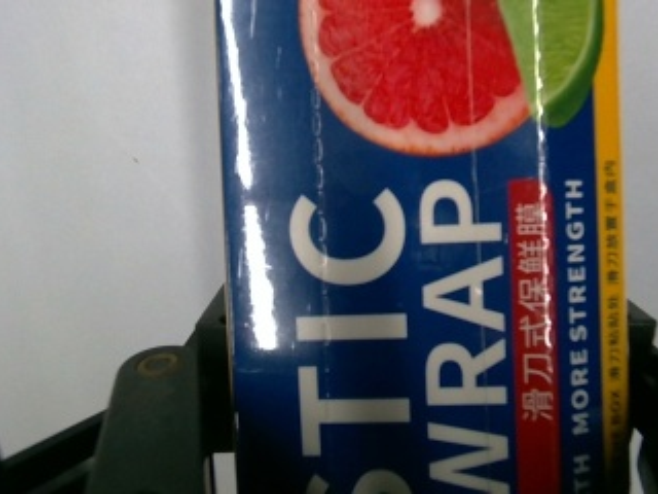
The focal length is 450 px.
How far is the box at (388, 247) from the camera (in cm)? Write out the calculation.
Physical size ≈ 6.0 cm
Opposite edges: (226, 253), (621, 240)
Apparent size = √((621 − 226)² + (253 − 240)²) = 395 px
Depth = focal length × physical size / apparent size = 450 × 6.0 / 395 = 6.8 cm
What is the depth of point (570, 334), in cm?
6.8
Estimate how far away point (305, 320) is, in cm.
6.9
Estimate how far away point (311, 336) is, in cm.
6.9
